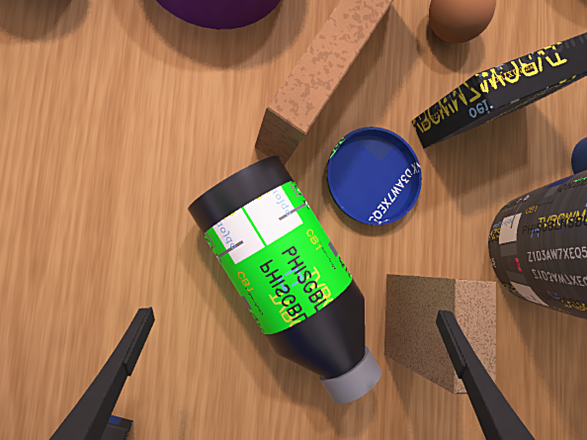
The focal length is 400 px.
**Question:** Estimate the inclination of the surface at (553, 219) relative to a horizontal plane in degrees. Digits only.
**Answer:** 86

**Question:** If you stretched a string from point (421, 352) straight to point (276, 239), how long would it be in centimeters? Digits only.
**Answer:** 9.3

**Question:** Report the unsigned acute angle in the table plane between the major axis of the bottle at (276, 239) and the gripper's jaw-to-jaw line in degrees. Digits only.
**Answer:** 57

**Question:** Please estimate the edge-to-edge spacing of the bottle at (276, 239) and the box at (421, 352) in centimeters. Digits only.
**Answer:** 1.4

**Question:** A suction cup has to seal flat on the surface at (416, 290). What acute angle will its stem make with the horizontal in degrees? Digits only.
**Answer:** 0

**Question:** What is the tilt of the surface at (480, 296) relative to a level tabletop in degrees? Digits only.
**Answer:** 0

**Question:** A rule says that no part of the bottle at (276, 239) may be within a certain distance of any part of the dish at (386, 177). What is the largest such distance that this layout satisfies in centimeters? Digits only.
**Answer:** 2.4

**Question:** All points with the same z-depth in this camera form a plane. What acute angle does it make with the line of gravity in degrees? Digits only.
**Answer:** 78

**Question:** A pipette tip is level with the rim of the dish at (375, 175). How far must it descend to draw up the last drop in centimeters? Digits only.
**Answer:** 0.7

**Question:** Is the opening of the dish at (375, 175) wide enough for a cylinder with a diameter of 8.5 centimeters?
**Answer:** No.

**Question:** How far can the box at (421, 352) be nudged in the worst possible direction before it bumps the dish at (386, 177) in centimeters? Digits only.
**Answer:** 3.0

